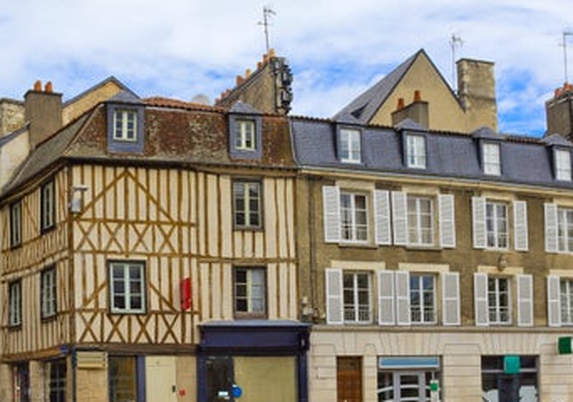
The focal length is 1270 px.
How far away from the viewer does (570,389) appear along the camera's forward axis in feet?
107

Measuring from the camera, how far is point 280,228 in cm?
2878

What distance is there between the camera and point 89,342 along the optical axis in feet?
87.8

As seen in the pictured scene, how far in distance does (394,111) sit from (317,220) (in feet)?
22.7

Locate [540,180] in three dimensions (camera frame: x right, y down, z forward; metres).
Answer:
(6.38, -0.54, 32.83)

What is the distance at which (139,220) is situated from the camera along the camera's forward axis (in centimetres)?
2750

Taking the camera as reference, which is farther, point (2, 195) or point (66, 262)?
point (2, 195)

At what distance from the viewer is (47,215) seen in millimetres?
28570

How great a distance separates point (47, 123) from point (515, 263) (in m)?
12.2

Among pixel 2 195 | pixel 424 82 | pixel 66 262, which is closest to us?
pixel 66 262

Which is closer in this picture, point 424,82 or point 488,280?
point 488,280

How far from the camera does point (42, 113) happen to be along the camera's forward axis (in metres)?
32.2

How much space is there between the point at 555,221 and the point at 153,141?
435 inches

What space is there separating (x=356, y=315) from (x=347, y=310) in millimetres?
258

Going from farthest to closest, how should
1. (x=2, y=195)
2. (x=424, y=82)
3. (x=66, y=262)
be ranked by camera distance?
(x=424, y=82)
(x=2, y=195)
(x=66, y=262)

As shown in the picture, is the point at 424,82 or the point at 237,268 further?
the point at 424,82

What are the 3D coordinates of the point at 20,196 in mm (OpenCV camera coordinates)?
(-6472, -97, 30729)

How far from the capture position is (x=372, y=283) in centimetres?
2993

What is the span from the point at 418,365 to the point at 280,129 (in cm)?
642

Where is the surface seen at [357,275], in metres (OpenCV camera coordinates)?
(1.64, 1.72, 29.82)

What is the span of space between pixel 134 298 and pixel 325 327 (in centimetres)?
447

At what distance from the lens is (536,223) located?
107ft

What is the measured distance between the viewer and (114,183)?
27347mm
